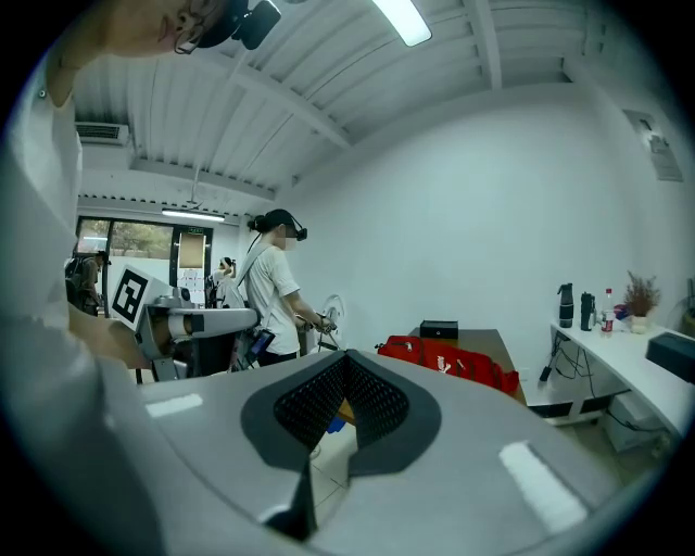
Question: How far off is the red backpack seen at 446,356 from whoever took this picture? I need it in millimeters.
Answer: around 486 mm

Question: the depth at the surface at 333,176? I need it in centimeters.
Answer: around 178.4 cm

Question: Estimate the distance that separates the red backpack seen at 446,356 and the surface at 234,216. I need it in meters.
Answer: around 4.850 m

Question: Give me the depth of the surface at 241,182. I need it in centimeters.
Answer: around 230.0 cm

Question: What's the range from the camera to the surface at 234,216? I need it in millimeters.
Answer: around 3584 mm

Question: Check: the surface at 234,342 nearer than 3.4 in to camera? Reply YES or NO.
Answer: NO

